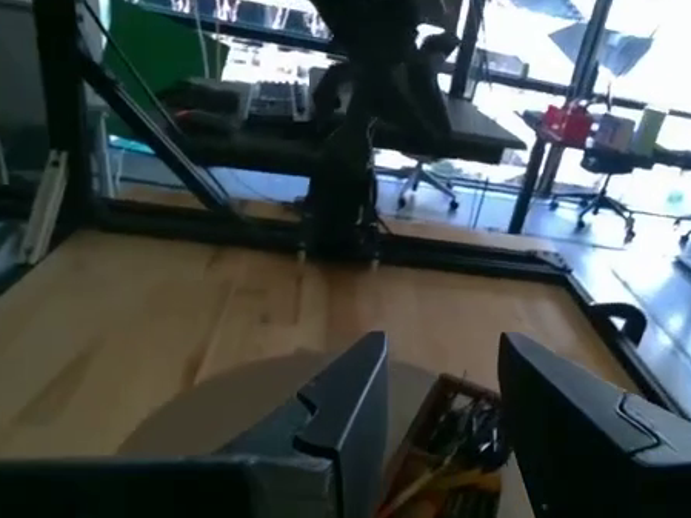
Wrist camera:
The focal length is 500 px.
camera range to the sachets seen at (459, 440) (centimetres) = 38
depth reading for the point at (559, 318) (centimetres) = 68
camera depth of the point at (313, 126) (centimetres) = 105
